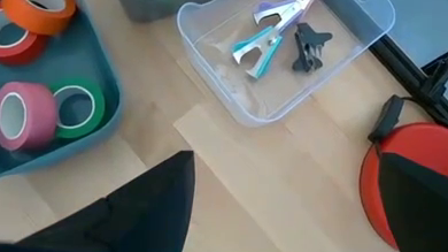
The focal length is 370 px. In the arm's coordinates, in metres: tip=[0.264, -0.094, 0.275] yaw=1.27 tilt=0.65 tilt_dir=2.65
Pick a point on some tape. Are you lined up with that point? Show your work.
Tape: pixel (29, 60)
Where the gripper would land if lowered straight down: (224, 197)
Offset right in the picture ≈ -0.206 m
Offset up in the picture ≈ 0.133 m
Picture right, in the arm's axes = (cos(yaw), sin(yaw)) = (cos(1.27), sin(1.27)) = (0.296, 0.955)
Picture up, in the arm's axes = (-sin(yaw), cos(yaw)) = (-0.955, 0.296)
Move = offset right × picture right + offset up × picture up = -0.206 × (0.296, 0.955) + 0.133 × (-0.955, 0.296) = (-0.188, -0.157) m
New position = tip + move = (0.264, -0.094) + (-0.188, -0.157) = (0.076, -0.251) m
Length of the move = √((-0.188)² + (-0.157)²) = 0.245 m
Lined up (within 0.02 m)? 0.245 ≥ 0.02, so no
